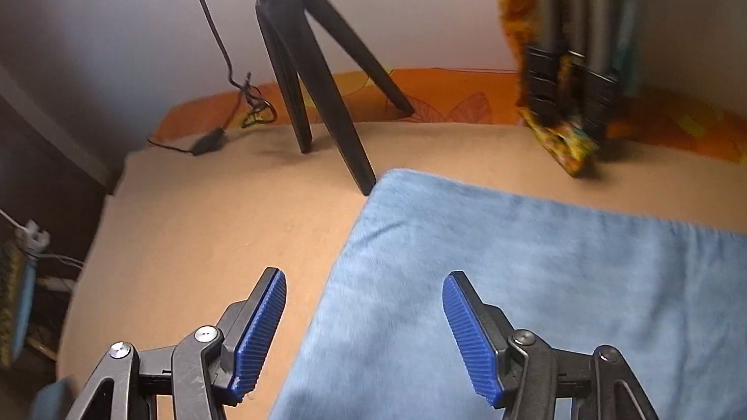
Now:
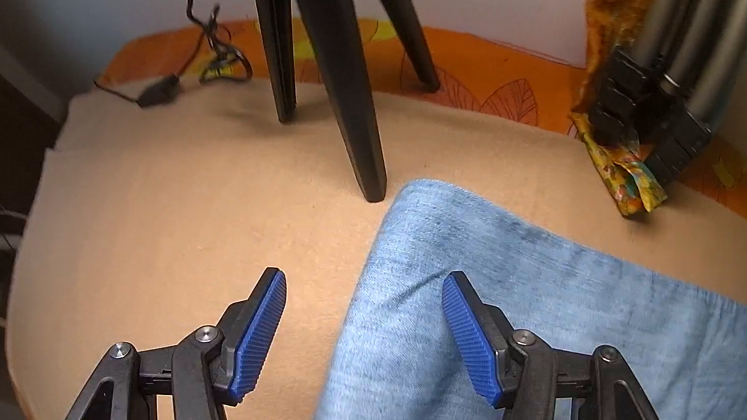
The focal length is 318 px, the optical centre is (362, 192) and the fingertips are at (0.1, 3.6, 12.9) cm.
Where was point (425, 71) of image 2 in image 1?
[398, 100]
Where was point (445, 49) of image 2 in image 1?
[418, 83]
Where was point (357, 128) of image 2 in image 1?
[348, 146]
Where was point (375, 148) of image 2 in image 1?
[362, 157]
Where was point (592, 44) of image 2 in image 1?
[513, 48]
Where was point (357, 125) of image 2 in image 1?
[348, 144]
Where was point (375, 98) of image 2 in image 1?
[359, 124]
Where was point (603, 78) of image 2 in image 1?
[527, 72]
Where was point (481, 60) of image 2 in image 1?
[446, 86]
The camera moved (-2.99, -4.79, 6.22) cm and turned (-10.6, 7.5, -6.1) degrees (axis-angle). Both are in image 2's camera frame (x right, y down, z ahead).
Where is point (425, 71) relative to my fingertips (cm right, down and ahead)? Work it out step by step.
Match in image 1: (398, 100)
Lens distortion: small
Without the rotation = (398, 100) rotated by (10.6, -7.5, 6.1) degrees = (371, 36)
Parallax in x = 371 - 425 = -54 px
Pixels from centre = 371 - 362 = 9 px
Depth = (focal length · move right - pixels from centre · move ahead) / parallax = (318 · (-2.99) - 9 · 6.22) / (-54) = (-950.82 - 55.98) / (-54) = -1006.8 / (-54) = 18.6 cm
Right of the camera ≈ 4.0 cm
Down from the camera ≈ -7.6 cm
From the fingertips = (right, down, depth) - fingertips = (4.0, -7.6, 18.6) - (0.1, 3.6, 12.9) = (3.9, -11.2, 5.7) cm
Between the fingers? no
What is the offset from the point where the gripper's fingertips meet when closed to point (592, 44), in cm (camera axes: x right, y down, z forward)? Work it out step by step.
Match in image 1: (513, 48)
Lens distortion: too large to triangulate
Depth ≈ 14.2 cm
Right of the camera ≈ 14.3 cm
Down from the camera ≈ -9.2 cm
From the fingertips = (right, down, depth) - fingertips = (14.3, -9.2, 14.2) - (0.1, 3.6, 12.9) = (14.2, -12.8, 1.3) cm
Between the fingers? no
